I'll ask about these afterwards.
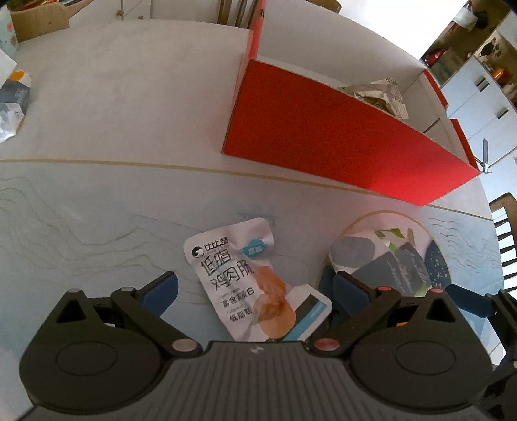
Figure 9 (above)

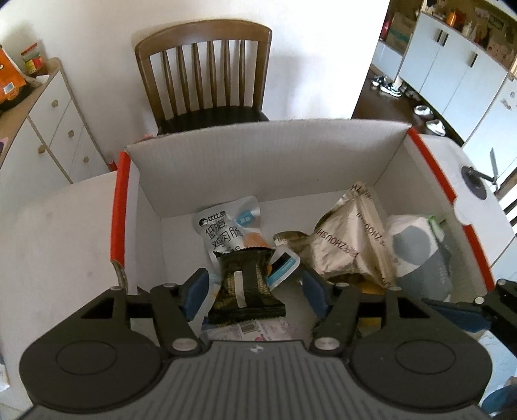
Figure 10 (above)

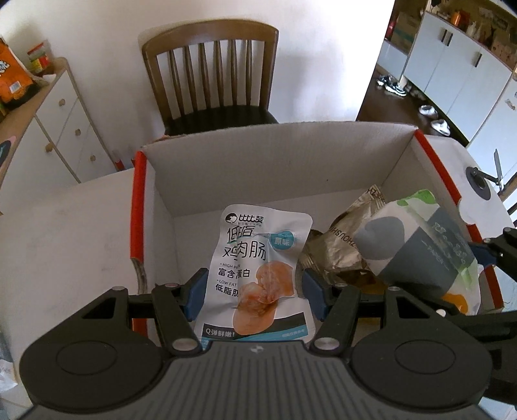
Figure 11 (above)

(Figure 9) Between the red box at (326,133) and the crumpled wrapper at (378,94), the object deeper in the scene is the crumpled wrapper.
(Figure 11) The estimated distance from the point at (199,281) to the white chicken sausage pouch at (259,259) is 4.9 cm.
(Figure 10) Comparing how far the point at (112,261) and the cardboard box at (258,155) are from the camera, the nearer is the point at (112,261).
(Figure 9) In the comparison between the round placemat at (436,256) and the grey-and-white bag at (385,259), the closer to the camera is the grey-and-white bag.
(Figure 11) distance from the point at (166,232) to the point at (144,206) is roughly 6.9 cm
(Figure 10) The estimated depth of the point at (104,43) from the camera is 52.4 cm.
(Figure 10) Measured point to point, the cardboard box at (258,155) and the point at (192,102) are 77.7 cm apart.
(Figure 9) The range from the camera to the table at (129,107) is 21.4 cm.
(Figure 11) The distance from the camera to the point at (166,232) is 22.0 cm.
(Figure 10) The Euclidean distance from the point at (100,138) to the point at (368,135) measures 102.1 cm.
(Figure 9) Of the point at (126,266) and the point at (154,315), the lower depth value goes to the point at (154,315).
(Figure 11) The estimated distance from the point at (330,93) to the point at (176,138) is 106.0 cm.
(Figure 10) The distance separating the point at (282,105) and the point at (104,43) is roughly 78.5 cm.
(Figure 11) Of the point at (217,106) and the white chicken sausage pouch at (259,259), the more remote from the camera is the point at (217,106).
